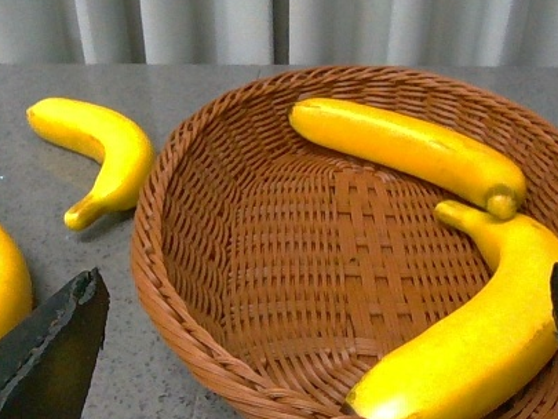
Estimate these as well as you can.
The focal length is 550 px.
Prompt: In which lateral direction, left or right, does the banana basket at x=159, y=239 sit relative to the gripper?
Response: left

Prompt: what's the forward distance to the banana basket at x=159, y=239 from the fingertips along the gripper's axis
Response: 133 mm

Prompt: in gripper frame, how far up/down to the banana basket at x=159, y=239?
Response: down 95 mm

